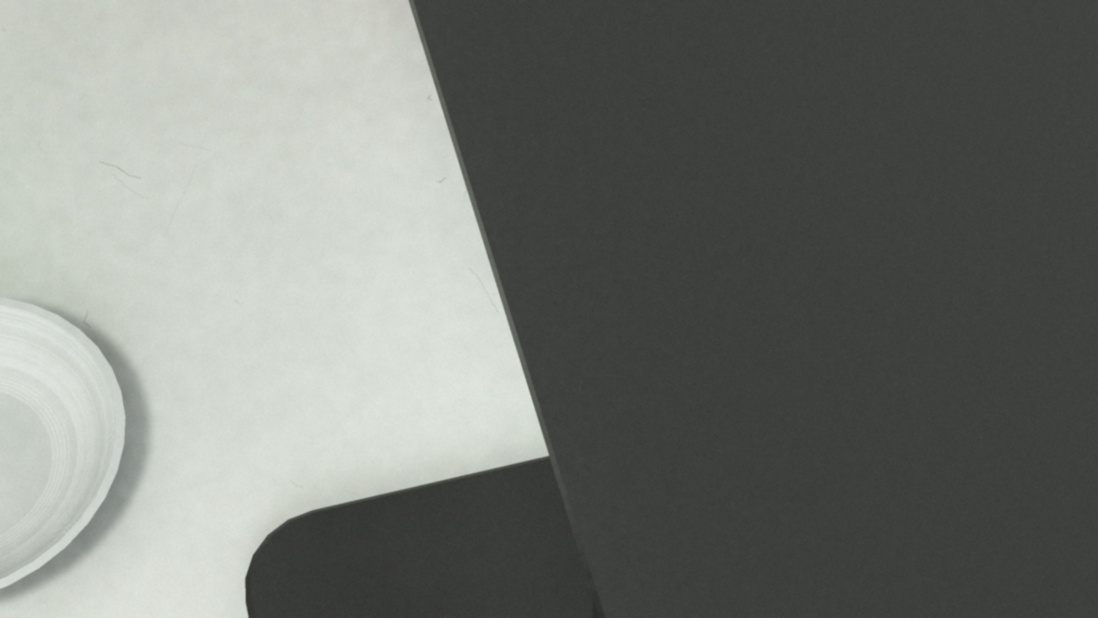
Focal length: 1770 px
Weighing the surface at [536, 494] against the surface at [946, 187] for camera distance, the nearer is the surface at [946, 187].
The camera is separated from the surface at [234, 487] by 567 mm.
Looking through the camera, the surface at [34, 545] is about 544 mm away.
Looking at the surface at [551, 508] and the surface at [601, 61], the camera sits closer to the surface at [601, 61].
